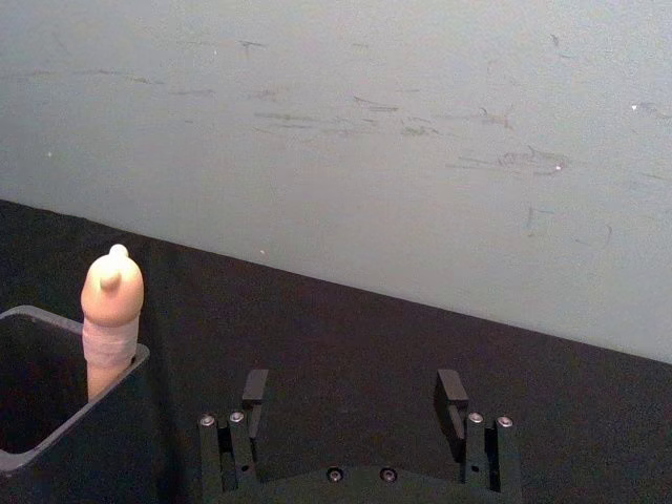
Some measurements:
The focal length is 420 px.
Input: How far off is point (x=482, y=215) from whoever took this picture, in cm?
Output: 37.0
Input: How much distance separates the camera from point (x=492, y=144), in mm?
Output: 342
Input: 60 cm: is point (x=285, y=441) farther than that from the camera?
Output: no
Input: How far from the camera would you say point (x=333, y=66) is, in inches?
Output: 14.0
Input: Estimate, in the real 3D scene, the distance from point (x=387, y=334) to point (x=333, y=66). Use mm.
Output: 238
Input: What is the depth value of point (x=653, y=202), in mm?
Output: 324
